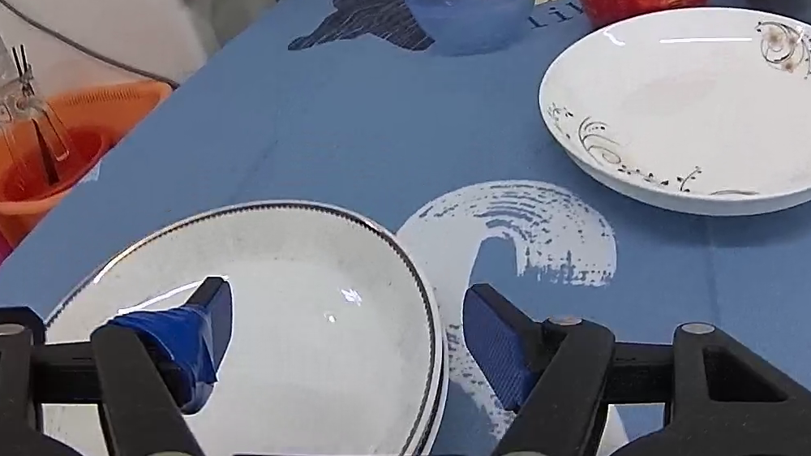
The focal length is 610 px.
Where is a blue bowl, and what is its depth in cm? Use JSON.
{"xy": [472, 8], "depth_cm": 39.7}
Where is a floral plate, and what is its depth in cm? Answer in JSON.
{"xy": [706, 110], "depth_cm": 28.3}
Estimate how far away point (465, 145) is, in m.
0.33
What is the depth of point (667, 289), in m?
0.21
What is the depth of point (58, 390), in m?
0.08
